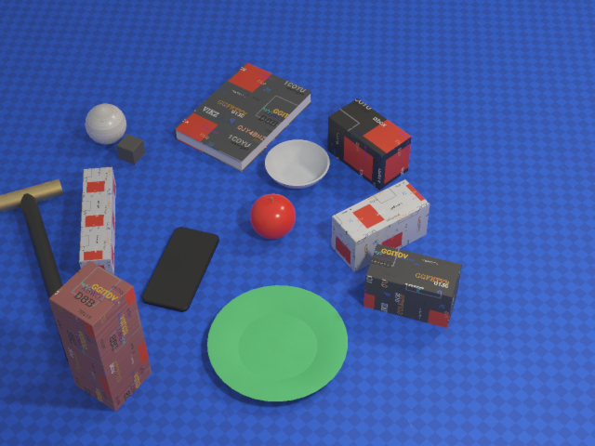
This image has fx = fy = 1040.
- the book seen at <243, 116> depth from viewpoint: 1.74 meters
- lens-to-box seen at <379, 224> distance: 1.51 meters
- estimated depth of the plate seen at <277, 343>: 1.46 meters
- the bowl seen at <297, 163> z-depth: 1.69 meters
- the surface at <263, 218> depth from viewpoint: 1.55 meters
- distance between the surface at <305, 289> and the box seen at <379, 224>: 0.14 meters
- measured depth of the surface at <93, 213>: 1.57 meters
